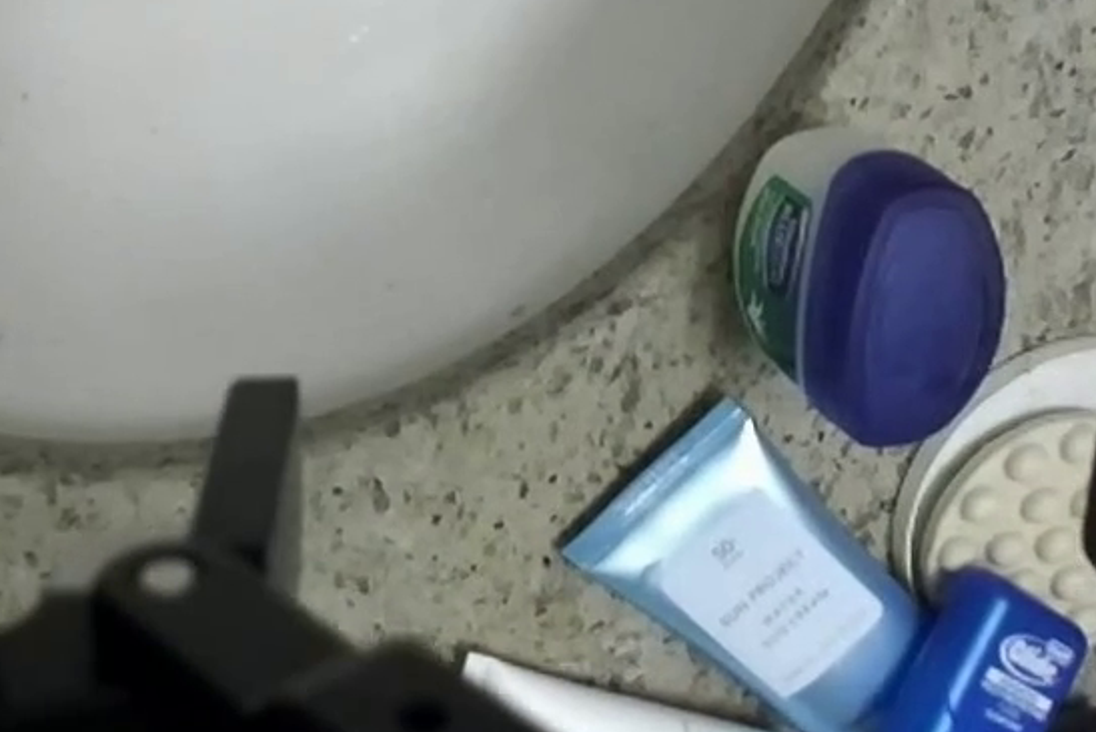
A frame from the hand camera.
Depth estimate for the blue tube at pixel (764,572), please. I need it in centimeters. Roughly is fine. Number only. 34
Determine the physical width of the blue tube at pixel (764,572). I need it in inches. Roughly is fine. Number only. 2
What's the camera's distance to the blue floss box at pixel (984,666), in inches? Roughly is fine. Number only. 13
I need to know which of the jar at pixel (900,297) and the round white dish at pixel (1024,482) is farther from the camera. round white dish
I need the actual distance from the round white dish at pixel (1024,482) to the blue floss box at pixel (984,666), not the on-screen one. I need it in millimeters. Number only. 44
